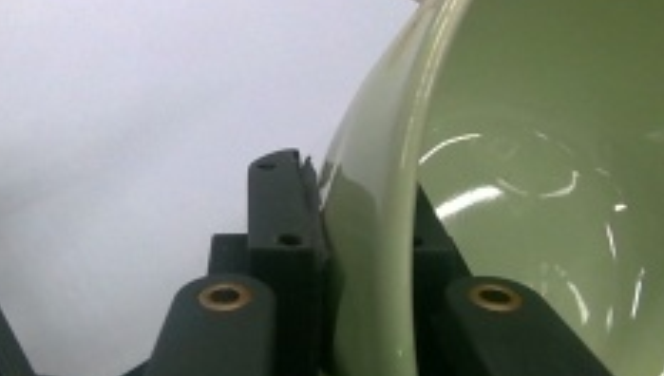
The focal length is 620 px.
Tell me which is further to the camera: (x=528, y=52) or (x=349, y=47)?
(x=349, y=47)

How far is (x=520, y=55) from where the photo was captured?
0.418 feet

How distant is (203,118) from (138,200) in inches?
2.55

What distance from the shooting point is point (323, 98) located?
0.348 meters

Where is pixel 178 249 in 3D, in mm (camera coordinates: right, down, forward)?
(-69, 28, 272)

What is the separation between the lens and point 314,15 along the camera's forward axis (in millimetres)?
404

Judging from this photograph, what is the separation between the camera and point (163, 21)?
15.38 inches

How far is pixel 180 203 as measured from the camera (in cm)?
29.0

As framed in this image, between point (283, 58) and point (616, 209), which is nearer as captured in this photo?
point (616, 209)

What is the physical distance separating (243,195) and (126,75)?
11.7 centimetres

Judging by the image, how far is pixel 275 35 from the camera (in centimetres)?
38.6

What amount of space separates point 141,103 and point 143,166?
1.93 inches

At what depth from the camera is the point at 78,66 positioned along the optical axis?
1.165 ft

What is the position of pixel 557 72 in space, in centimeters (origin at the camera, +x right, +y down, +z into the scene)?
(4.5, -2.3, 13.0)

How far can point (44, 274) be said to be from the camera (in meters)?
0.258

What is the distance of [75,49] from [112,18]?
0.125 ft

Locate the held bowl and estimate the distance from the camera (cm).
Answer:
(588,118), 13.7 cm
